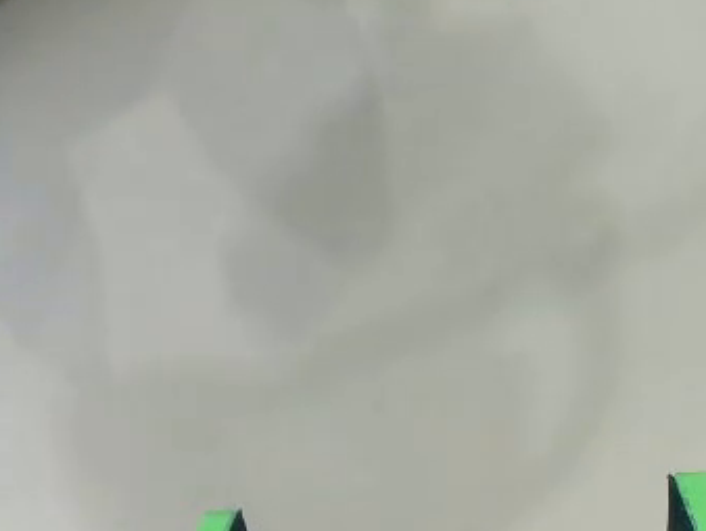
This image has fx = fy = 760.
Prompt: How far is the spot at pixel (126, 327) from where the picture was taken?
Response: 33.2 centimeters.

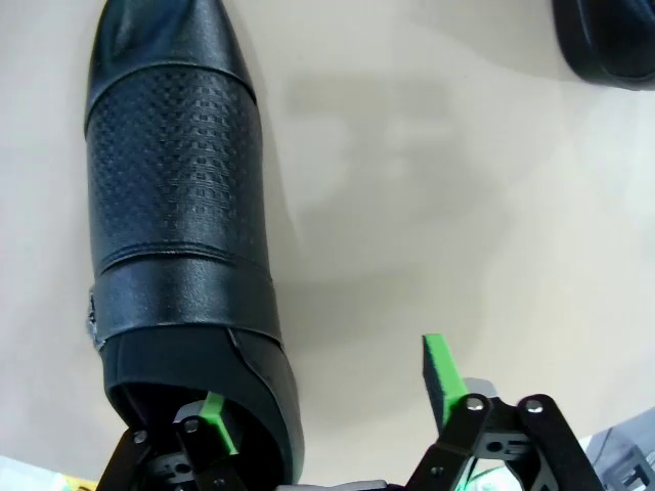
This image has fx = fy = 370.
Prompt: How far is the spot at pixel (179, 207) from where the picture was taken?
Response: 11.4 centimeters.

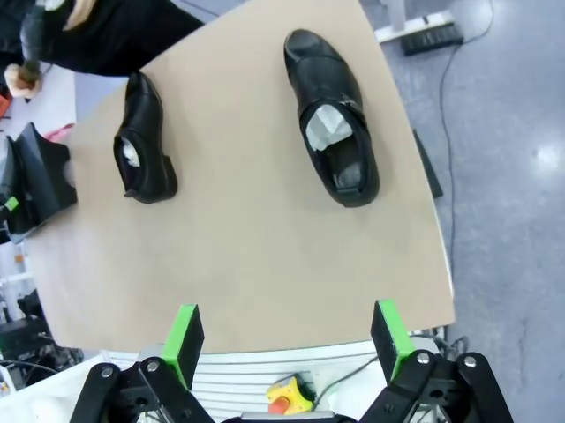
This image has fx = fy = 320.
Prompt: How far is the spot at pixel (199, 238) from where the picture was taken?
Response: 55.5 centimeters.

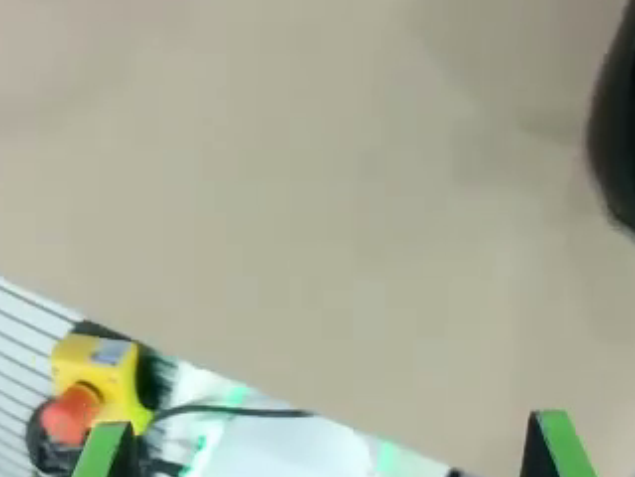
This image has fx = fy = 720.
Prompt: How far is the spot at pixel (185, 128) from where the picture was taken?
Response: 33.4 centimeters.

